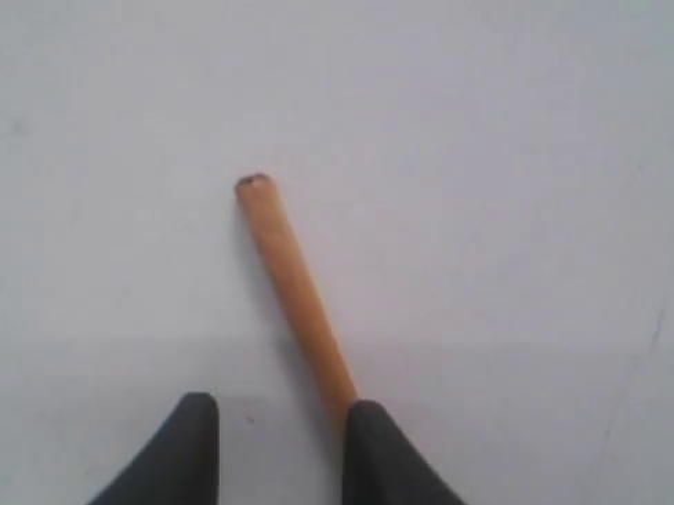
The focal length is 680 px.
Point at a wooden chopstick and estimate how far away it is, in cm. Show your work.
Location: (290, 283)
Endpoints: (249, 175), (344, 416)
Apparent size = sqrt((344 - 249)**2 + (416 - 175)**2) = 259 px
Physical size ~ 5.0 cm
Distance = focal length * physical size / apparent size = 680 * 5.0 / 259 = 13.1 cm
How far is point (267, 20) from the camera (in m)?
0.118
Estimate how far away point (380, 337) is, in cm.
13.3
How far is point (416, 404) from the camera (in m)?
0.137
